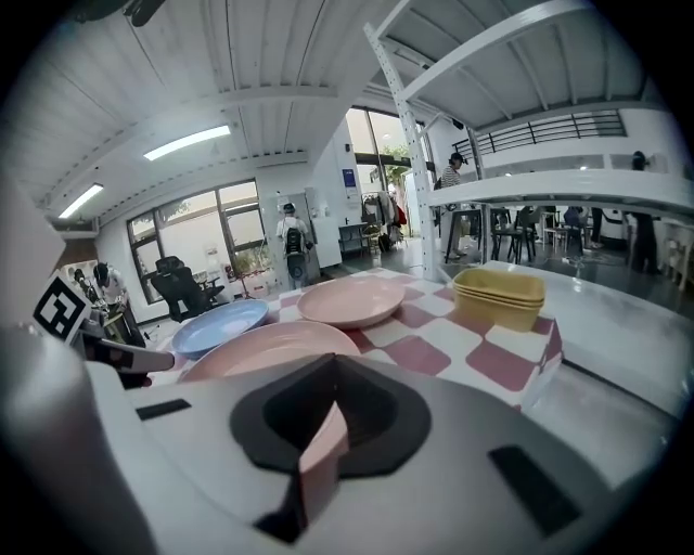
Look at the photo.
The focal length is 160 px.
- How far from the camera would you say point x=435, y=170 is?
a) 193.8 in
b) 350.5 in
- a
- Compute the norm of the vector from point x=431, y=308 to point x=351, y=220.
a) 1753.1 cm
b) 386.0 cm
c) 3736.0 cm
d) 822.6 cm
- b
